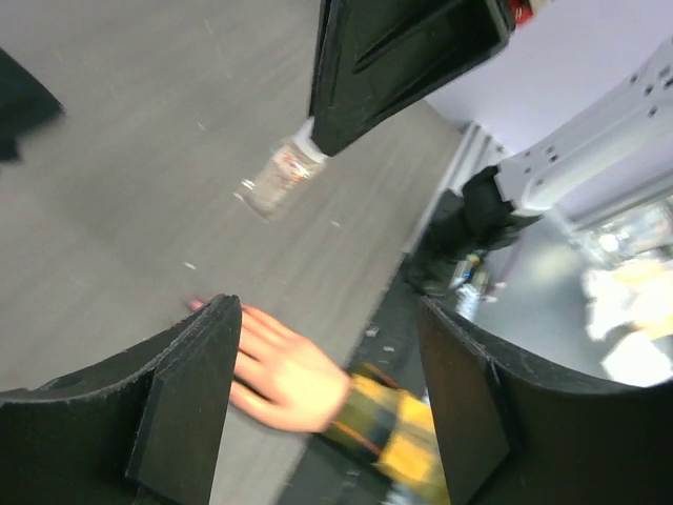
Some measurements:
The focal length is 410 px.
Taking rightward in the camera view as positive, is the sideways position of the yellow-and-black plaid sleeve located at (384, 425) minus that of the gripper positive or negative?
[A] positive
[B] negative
[A] positive
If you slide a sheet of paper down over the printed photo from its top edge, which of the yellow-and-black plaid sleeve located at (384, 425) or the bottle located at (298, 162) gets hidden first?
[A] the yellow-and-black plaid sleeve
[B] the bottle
[B] the bottle
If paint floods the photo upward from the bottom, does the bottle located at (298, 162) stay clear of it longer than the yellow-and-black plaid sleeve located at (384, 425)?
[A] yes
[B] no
[A] yes
